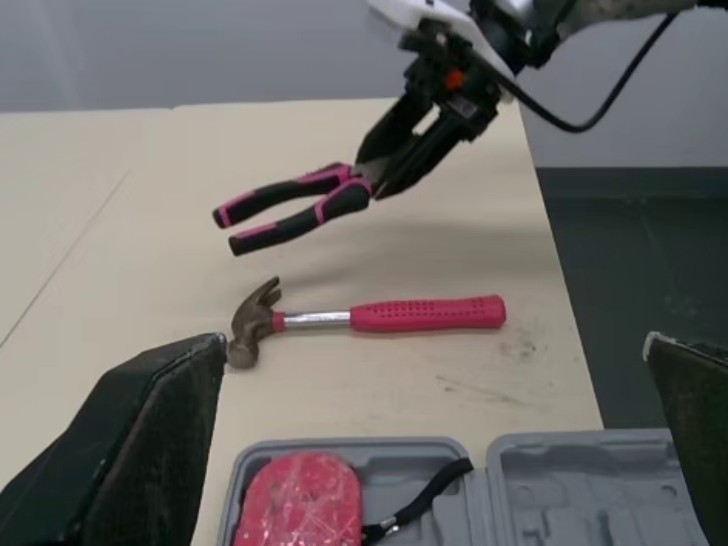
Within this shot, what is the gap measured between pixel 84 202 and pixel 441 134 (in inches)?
14.30

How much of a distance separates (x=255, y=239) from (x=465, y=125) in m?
0.15

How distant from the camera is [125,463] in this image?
6.3cm

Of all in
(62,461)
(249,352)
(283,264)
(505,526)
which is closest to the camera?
(62,461)

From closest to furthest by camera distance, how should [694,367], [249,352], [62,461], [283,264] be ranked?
1. [62,461]
2. [694,367]
3. [249,352]
4. [283,264]

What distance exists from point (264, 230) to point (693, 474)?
33.0cm

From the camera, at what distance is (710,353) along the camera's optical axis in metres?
0.08

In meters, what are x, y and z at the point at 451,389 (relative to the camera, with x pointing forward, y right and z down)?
(0.352, 0.051, 0.069)

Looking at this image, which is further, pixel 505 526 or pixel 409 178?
pixel 409 178

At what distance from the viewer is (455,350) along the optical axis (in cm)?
37.7

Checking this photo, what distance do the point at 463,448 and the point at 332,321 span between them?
133 millimetres

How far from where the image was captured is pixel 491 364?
364 millimetres

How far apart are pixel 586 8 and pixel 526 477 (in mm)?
259

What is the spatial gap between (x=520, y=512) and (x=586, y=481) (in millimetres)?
40

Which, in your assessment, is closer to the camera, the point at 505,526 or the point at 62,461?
the point at 62,461

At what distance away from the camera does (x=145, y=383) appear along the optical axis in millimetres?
73

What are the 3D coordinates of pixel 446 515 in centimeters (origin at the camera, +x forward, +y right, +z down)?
(27.8, 3.9, 11.4)

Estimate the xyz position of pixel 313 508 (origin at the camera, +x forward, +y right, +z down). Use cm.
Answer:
(28.1, -2.3, 11.1)

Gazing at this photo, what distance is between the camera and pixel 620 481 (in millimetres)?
289

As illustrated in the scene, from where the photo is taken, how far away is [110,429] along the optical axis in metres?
0.07

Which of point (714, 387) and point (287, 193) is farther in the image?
point (287, 193)

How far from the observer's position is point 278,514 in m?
0.28

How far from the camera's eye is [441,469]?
11.47 inches
